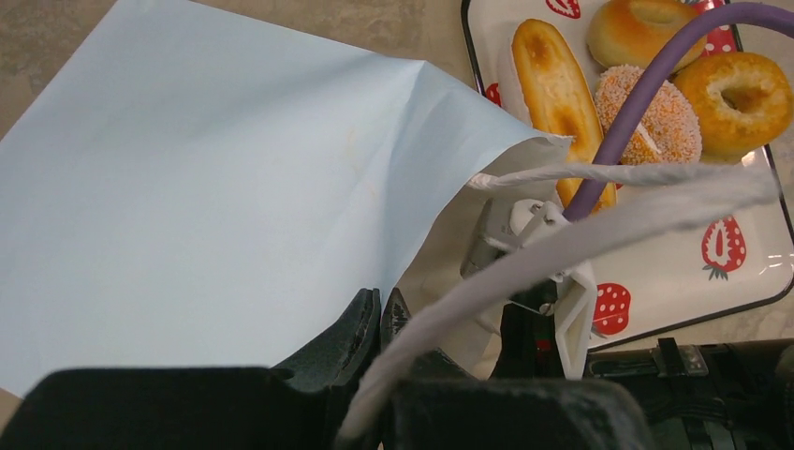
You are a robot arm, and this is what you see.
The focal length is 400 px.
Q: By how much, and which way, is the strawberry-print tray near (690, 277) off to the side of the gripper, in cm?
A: Right by 28 cm
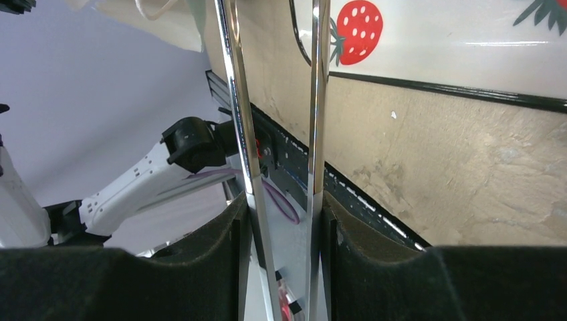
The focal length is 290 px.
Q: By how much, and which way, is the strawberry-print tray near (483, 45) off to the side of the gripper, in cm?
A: Right by 10 cm
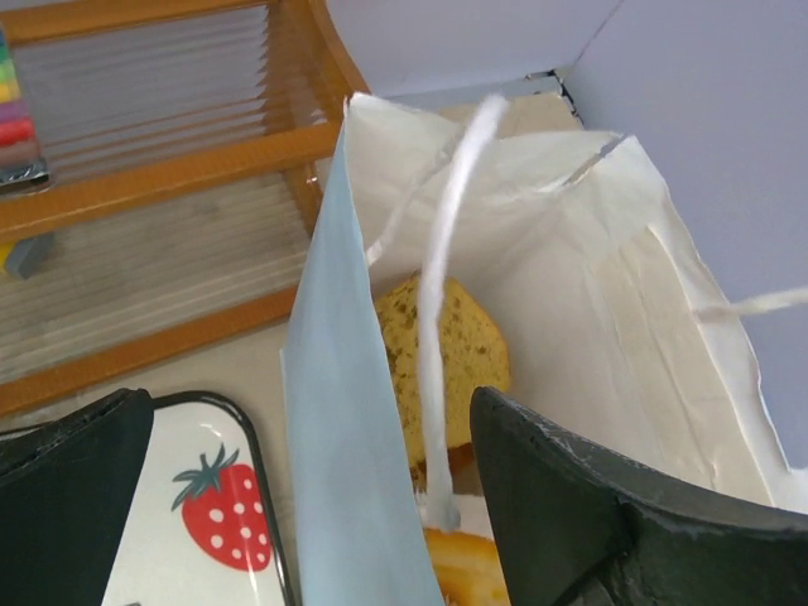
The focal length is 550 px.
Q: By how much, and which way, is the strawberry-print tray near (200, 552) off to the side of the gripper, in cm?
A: Left by 8 cm
